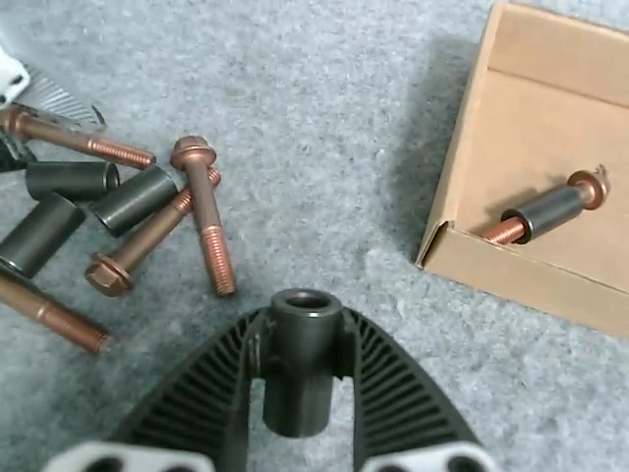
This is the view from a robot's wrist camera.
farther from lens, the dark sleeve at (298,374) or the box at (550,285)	box
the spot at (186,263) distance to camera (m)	0.19
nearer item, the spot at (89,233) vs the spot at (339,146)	spot at (89,233)
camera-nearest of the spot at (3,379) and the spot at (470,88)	spot at (3,379)
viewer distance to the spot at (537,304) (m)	0.19
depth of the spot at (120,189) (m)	0.19
